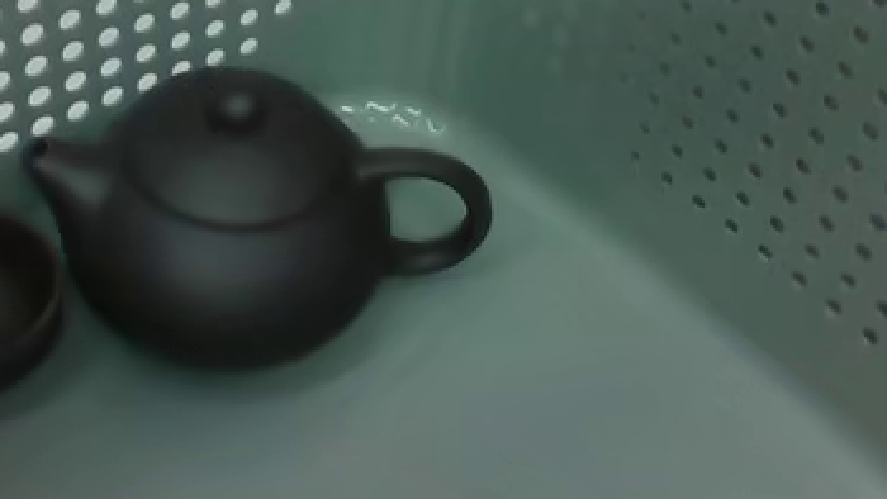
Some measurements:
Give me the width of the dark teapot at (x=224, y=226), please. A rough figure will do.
A gripper closing on the dark teapot at (x=224, y=226) needs an opening of about 0.07 m.

